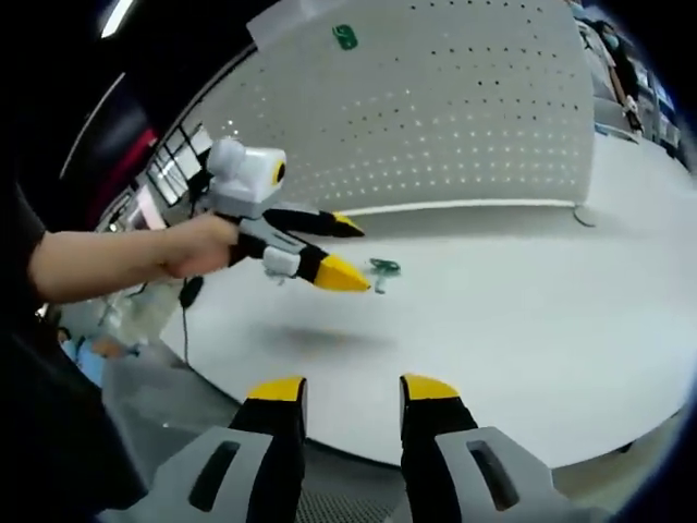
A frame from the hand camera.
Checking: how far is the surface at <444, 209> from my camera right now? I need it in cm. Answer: Around 36.3 centimetres.
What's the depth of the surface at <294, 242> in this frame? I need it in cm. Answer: The surface at <294, 242> sits about 19.7 centimetres away.
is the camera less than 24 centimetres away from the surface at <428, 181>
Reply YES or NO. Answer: NO
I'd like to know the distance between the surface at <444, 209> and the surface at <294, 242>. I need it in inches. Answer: Around 10.9 inches.
